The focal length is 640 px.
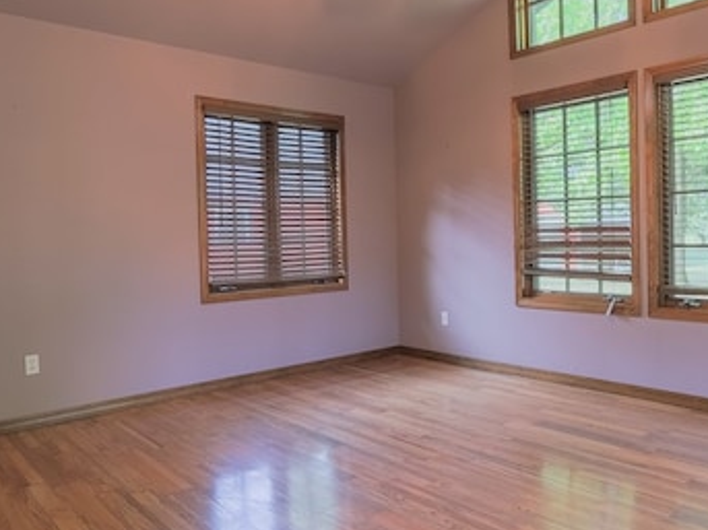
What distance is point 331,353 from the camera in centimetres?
557

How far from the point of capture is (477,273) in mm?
5167

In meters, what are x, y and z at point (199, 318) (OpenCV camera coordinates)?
(-1.11, 0.39, 4.86)

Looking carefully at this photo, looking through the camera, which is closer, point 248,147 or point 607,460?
point 607,460

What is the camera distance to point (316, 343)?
548 centimetres

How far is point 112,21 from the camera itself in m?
4.30

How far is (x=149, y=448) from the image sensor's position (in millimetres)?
3665

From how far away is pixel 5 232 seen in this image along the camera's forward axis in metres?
4.12

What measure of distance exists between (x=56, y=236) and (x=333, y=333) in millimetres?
2258

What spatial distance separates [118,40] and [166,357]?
218cm

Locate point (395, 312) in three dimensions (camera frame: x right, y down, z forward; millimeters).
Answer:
(407, 444, 5978)

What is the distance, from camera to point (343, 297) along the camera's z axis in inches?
222

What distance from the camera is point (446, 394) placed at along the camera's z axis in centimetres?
444

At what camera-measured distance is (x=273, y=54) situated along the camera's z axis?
5.01 metres

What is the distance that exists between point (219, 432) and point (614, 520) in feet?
7.67

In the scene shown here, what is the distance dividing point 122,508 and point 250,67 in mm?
3364

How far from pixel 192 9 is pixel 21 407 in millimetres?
2717

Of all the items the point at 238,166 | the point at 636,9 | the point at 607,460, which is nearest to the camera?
the point at 607,460

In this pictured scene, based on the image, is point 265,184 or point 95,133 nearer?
point 95,133

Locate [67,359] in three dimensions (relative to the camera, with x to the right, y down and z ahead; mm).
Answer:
(-1796, 603, 4345)

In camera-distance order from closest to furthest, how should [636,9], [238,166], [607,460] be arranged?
[607,460]
[636,9]
[238,166]

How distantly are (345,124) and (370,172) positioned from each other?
48 centimetres
